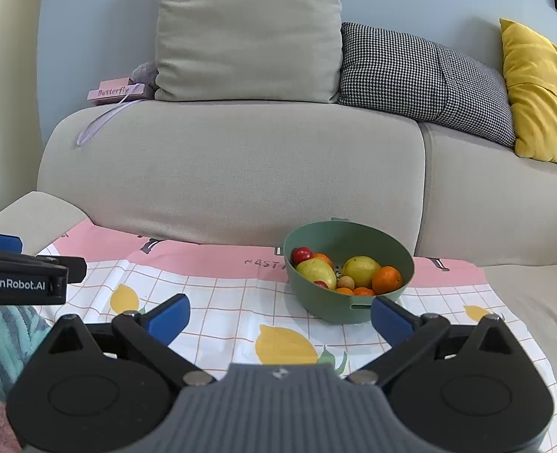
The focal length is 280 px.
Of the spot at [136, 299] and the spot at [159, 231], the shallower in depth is the spot at [136, 299].
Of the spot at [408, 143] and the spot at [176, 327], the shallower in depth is the spot at [176, 327].
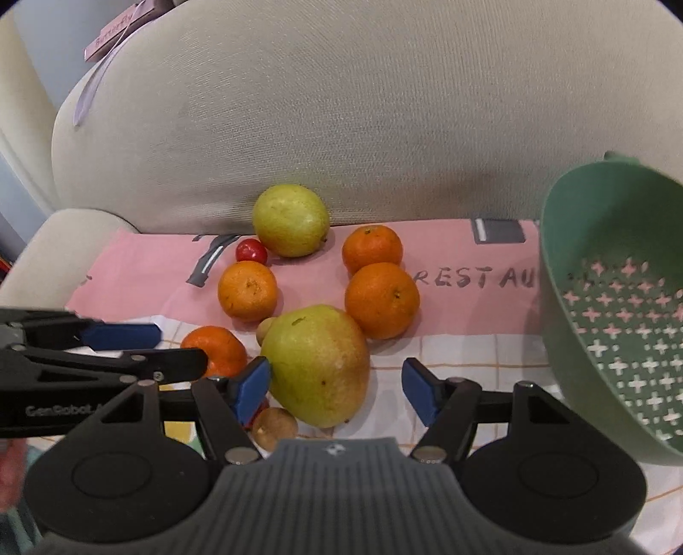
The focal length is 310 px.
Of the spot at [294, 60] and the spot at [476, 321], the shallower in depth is the spot at [476, 321].
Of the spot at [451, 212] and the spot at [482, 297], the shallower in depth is the spot at [482, 297].
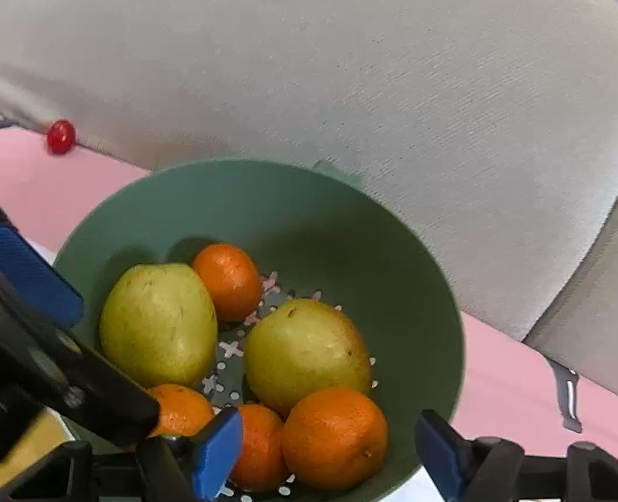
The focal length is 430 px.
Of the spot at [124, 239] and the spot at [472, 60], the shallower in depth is the spot at [124, 239].
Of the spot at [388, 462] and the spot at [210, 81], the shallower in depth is the spot at [388, 462].
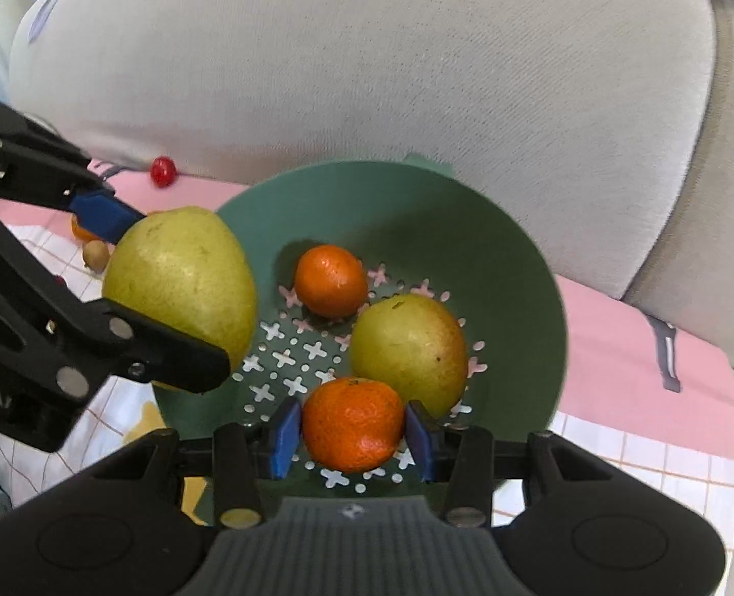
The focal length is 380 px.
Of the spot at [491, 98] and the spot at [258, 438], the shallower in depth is the spot at [258, 438].
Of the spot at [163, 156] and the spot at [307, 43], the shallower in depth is the spot at [307, 43].
